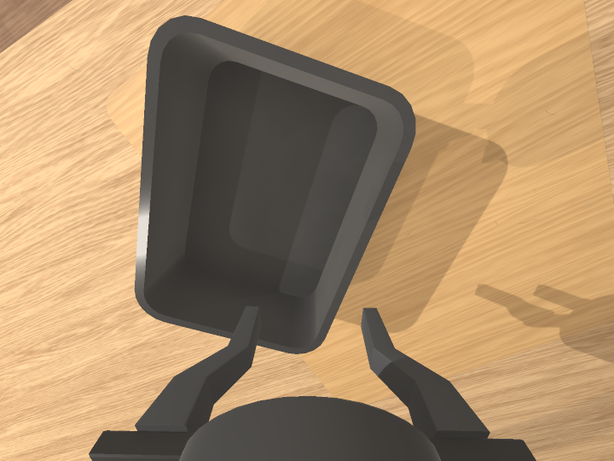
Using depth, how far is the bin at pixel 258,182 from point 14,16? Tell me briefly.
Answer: About 133.3 centimetres apart.
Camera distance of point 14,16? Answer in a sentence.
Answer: Its depth is about 86.8 centimetres.
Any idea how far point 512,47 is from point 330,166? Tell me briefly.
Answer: About 14.6 centimetres, straight-line.
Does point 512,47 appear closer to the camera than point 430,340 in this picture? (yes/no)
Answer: yes
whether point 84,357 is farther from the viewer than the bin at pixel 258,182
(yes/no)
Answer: yes
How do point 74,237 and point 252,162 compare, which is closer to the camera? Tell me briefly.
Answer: Point 252,162, I think.
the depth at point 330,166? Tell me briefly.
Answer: Roughly 20.9 centimetres from the viewpoint.
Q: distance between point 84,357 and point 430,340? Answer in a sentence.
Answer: I'd say 40.1 centimetres.
